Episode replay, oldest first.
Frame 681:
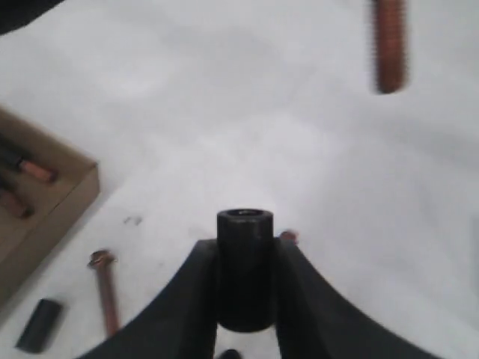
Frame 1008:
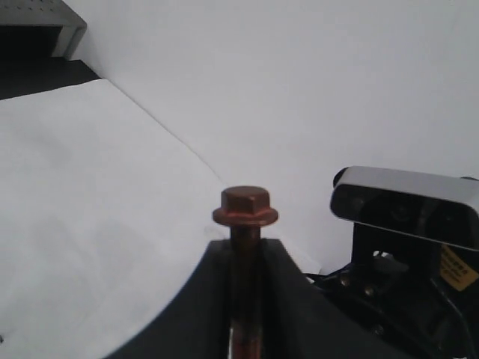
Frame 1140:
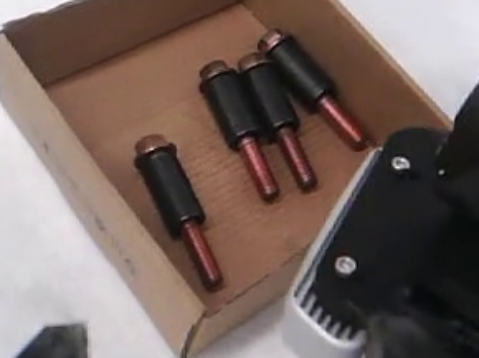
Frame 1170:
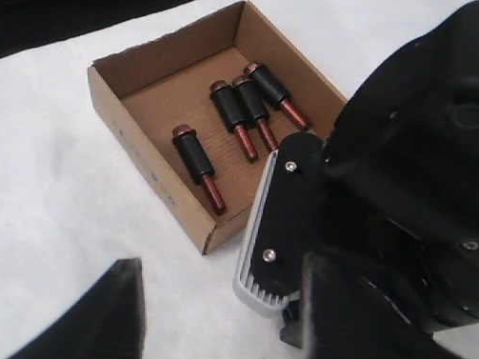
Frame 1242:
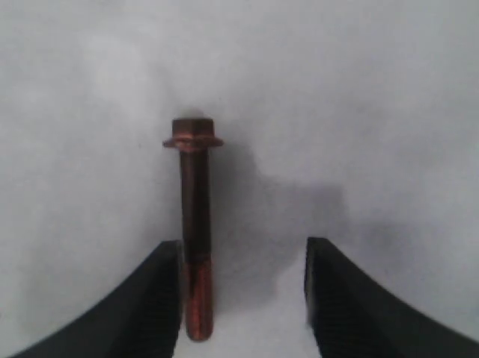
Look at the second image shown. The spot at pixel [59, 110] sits 576 millimeters from the camera.
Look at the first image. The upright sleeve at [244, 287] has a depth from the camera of 104 millimeters.
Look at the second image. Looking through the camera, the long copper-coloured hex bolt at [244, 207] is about 107 millimeters away.
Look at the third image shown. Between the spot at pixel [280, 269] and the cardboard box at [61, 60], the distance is 147 millimeters.
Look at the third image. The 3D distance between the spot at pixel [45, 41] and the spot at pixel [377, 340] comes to 275 millimeters.
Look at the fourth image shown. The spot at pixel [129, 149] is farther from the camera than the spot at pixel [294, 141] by 108 millimeters.
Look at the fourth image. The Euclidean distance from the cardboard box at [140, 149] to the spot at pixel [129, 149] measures 26 millimeters.
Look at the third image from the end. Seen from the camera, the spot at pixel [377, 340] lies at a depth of 114 millimeters.
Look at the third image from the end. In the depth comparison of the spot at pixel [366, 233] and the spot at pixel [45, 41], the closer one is the spot at pixel [366, 233].
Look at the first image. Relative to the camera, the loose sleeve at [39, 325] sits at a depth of 293 millimeters.
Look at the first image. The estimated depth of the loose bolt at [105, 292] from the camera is 328 millimeters.
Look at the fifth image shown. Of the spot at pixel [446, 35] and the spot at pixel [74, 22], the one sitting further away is the spot at pixel [446, 35].
